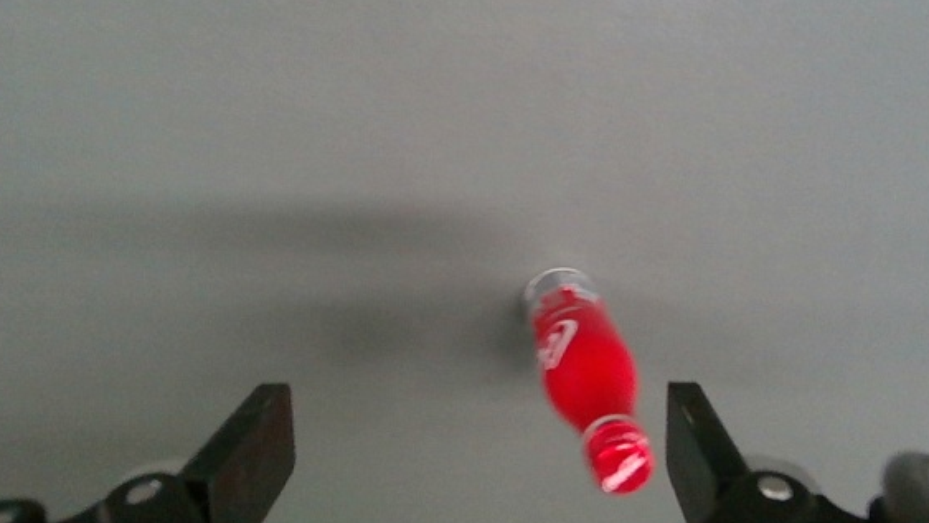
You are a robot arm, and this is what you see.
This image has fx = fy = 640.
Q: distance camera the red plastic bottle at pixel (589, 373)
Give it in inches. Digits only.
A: 12.4
